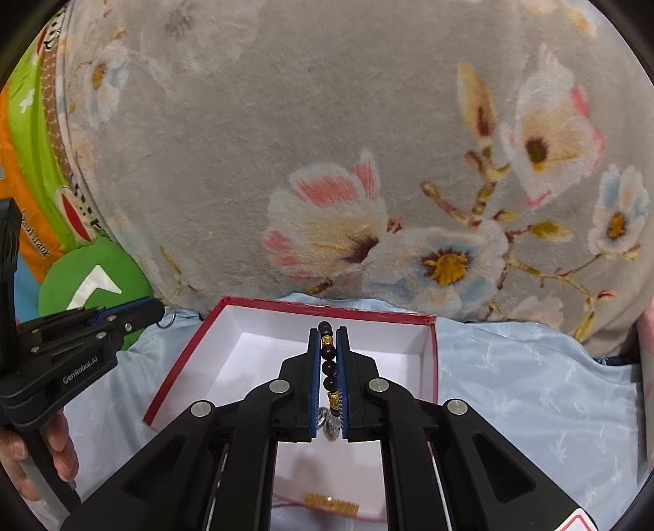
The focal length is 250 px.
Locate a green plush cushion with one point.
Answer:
(98, 277)

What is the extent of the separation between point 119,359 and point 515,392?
75.7 centimetres

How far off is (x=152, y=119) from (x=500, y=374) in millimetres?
621

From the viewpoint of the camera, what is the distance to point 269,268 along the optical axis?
389 mm

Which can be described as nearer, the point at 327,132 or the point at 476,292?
the point at 327,132

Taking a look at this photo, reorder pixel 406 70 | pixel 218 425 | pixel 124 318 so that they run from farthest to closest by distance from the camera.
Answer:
1. pixel 406 70
2. pixel 124 318
3. pixel 218 425

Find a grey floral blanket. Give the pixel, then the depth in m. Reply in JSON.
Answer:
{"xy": [328, 143], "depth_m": 0.241}

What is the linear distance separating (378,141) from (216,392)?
1.345ft

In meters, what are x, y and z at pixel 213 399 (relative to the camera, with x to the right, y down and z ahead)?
(-0.180, 0.194, 0.331)

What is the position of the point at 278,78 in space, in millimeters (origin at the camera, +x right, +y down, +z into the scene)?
(-51, -200, 198)

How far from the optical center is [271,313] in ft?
1.241

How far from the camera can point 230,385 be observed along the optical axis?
35.1 centimetres

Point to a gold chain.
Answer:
(331, 503)

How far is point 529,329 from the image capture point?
1.094 feet

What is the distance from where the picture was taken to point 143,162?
288 mm

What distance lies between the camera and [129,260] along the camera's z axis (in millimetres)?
480

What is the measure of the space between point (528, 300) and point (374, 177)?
320 mm

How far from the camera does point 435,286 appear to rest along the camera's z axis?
0.342 m

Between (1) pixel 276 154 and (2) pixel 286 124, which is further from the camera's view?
(1) pixel 276 154

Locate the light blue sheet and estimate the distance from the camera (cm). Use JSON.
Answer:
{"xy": [531, 387], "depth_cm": 25.7}

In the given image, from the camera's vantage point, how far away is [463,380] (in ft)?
0.987
